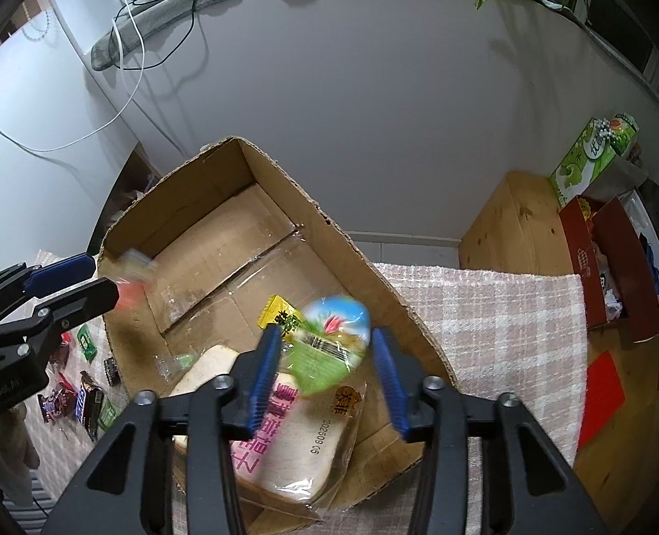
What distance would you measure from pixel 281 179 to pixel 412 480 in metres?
0.240

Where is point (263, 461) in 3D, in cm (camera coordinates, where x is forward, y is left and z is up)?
(10.0, 3.1, -9.4)

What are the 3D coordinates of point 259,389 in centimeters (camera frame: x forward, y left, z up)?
(7.2, 2.1, -3.7)

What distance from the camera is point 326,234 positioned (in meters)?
0.165

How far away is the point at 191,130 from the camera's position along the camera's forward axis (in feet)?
1.662

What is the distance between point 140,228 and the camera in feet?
0.627

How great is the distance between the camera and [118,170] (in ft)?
1.548

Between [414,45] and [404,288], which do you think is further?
[414,45]

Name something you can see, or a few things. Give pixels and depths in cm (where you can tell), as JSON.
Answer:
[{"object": "green quail egg pouch", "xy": [330, 344]}, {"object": "bagged bread loaf", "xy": [279, 423], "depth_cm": 12.0}, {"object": "cardboard box", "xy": [279, 233], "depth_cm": 21.5}]

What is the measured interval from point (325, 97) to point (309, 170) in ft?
0.734

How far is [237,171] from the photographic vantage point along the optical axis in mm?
219

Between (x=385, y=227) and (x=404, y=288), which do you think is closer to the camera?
(x=404, y=288)

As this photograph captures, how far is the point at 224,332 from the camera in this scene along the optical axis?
7.53 inches

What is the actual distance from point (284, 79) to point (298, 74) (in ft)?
0.092

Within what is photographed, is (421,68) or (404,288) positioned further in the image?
(421,68)

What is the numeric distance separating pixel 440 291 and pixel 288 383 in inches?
5.11

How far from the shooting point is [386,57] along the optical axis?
13.09 inches

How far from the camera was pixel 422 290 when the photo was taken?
0.640 feet
